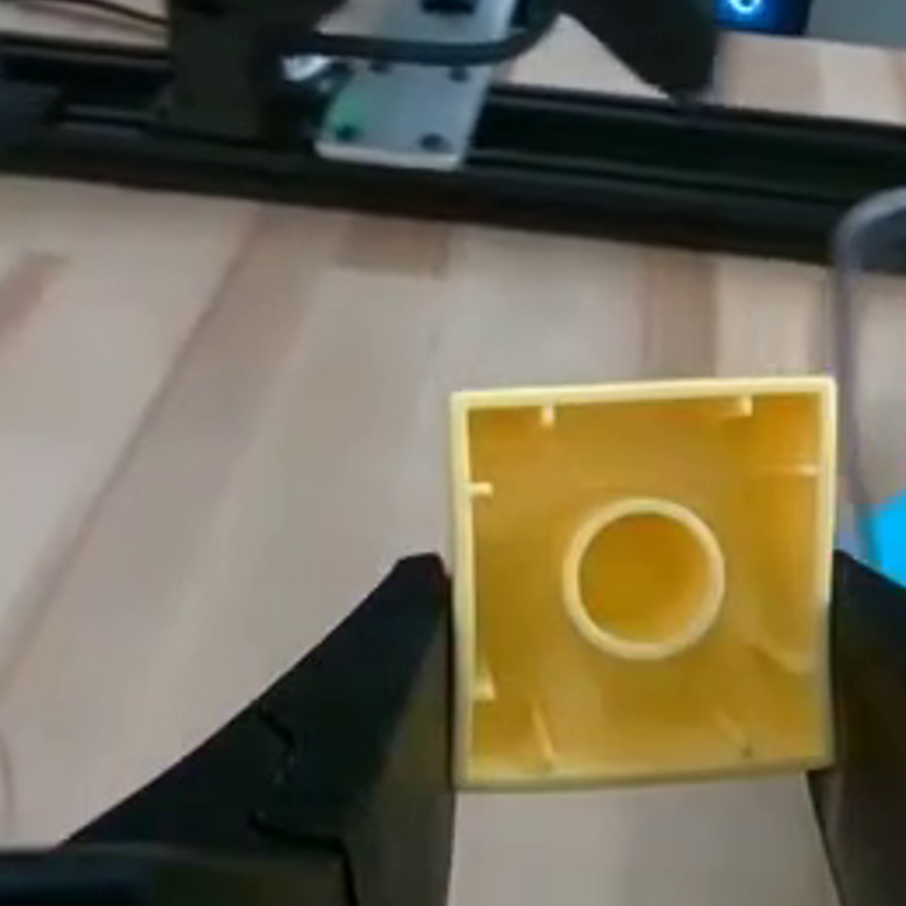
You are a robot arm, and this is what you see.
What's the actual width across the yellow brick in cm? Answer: 3.0
